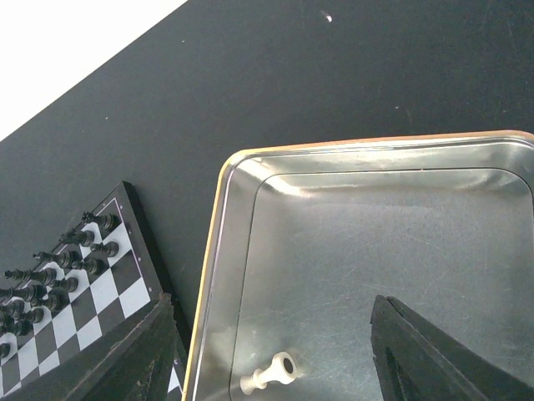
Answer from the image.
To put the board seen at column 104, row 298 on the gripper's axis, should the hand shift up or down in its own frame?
down
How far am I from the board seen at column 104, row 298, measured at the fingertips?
10.4 inches
